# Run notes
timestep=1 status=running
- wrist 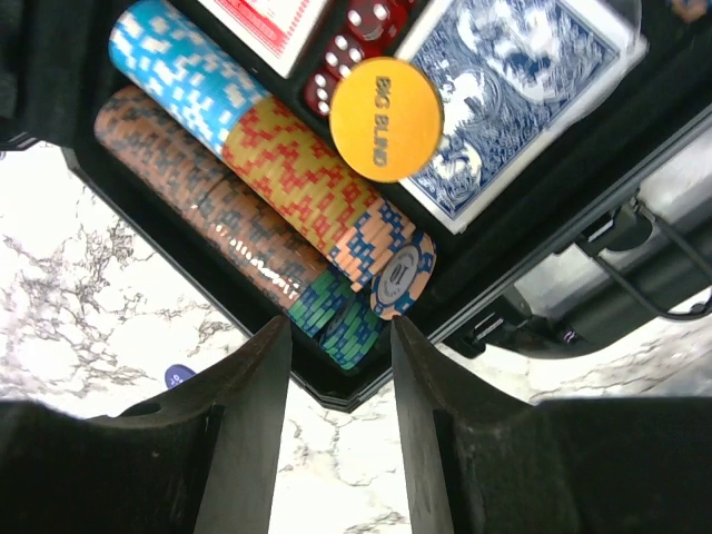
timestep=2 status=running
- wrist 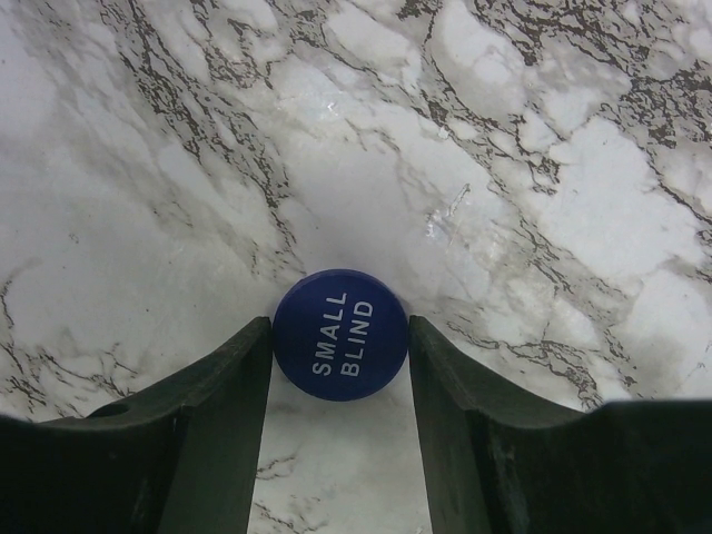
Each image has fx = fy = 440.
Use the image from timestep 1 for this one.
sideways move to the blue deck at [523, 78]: 0.06 m to the right
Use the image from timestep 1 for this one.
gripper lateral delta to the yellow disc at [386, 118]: 0.02 m to the right
